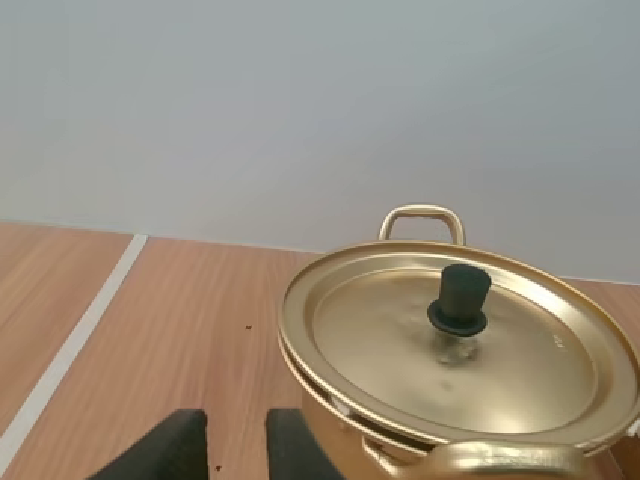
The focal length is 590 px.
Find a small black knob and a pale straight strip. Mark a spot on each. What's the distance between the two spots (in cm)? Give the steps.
Small black knob: pixel (459, 299), depth ≈ 26.6 cm
Pale straight strip: pixel (50, 381), depth ≈ 33.3 cm
Difference across the image ≈ 22.0 cm
Depth difference = 33.3 − 26.6 = 6.7 cm
Straight-line distance = √(difference across the image² + depth difference²) = √(22.0² + 6.7²) = 23.0 cm
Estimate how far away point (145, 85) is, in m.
0.428
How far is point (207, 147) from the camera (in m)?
0.451
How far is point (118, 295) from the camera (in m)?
0.417
